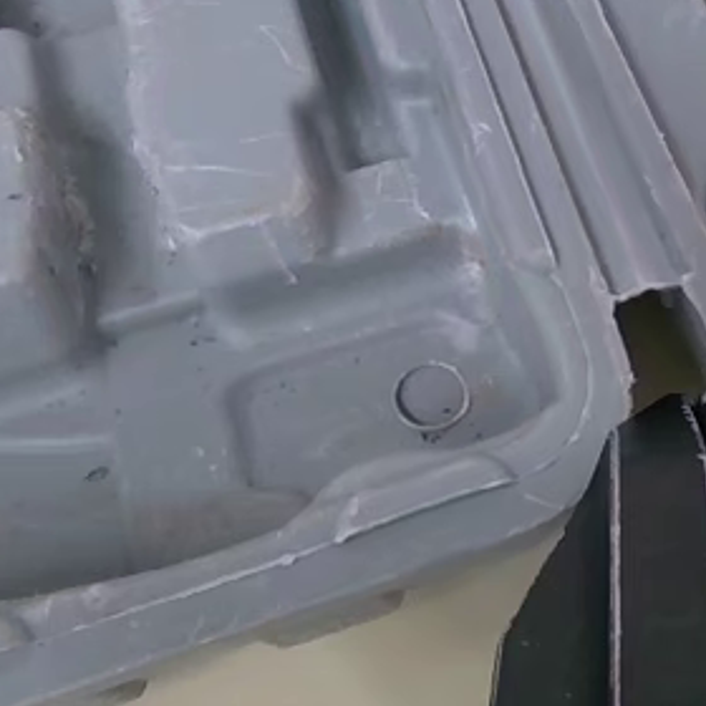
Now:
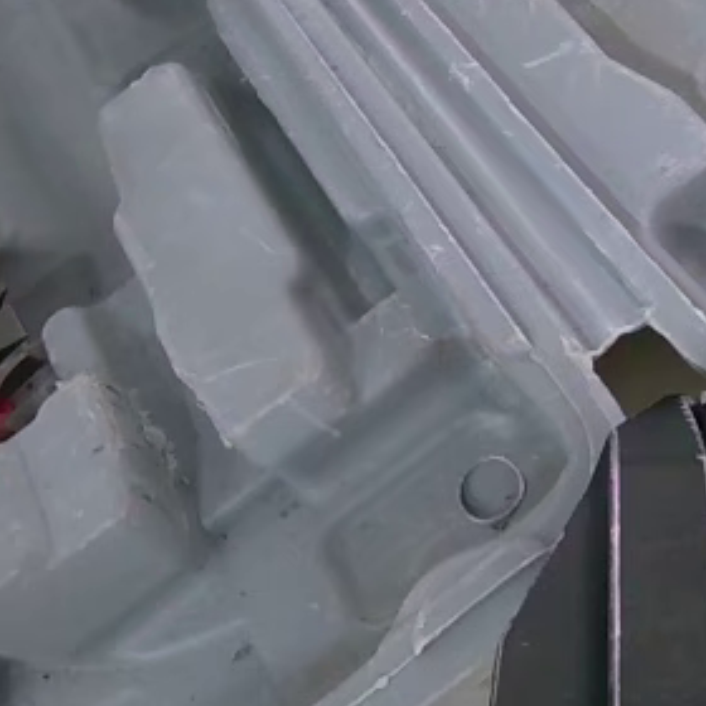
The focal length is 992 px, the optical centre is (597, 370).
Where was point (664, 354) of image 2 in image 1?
moved
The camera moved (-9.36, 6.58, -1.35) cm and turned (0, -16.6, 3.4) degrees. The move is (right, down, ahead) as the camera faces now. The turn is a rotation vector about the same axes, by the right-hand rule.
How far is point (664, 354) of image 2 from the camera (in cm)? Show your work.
Match in image 1: it moved, so can't triangulate
Depth ≈ 10.4 cm
